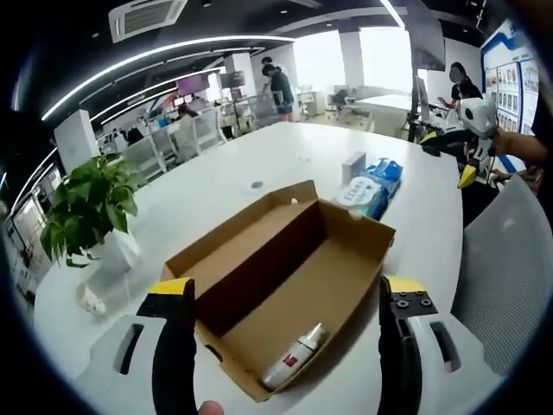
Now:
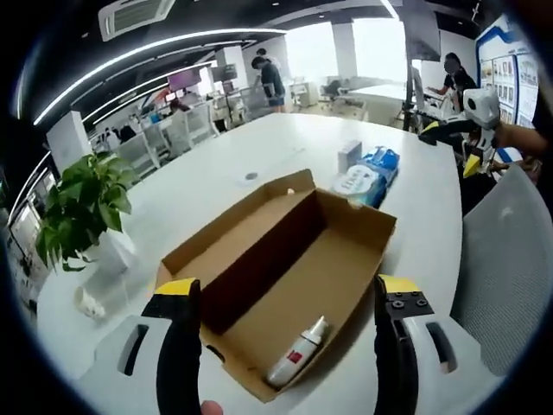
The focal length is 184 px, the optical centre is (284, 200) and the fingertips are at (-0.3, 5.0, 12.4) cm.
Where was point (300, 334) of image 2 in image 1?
[297, 339]
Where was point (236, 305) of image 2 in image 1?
[236, 309]
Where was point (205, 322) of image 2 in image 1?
[204, 324]
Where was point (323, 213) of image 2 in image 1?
[325, 223]
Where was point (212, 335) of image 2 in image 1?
[211, 337]
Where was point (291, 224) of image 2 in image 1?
[293, 233]
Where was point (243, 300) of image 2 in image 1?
[243, 305]
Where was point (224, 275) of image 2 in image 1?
[225, 280]
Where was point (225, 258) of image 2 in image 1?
[228, 264]
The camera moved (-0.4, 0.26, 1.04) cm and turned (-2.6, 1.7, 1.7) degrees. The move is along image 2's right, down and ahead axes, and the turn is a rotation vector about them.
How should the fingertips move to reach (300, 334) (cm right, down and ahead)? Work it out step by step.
Same point in image 1: (297, 339)
Lens distortion: too large to triangulate
Estimated depth ≈ 19.2 cm
Right of the camera ≈ 2.1 cm
Down from the camera ≈ 17.5 cm
Offset = (right, down, depth) - fingertips = (2.1, 17.5, 19.2) - (-0.3, 5.0, 12.4) = (2.4, 12.5, 6.8) cm
Would closing now pinch that exact spot? no
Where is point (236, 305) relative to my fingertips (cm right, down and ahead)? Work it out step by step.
Same point in image 1: (236, 309)
Lens distortion: too large to triangulate
Estimated depth ≈ 24.3 cm
Right of the camera ≈ -7.5 cm
Down from the camera ≈ 16.3 cm
Offset = (right, down, depth) - fingertips = (-7.5, 16.3, 24.3) - (-0.3, 5.0, 12.4) = (-7.2, 11.3, 11.9) cm
Would closing now pinch that exact spot? no
